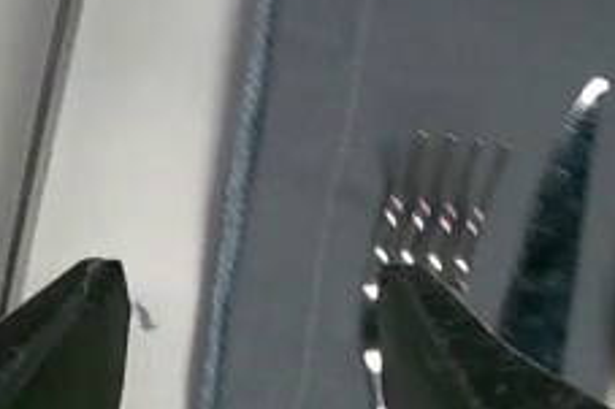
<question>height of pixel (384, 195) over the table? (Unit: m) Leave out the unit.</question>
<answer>0.00</answer>
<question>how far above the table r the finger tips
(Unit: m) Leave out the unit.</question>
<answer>0.10</answer>
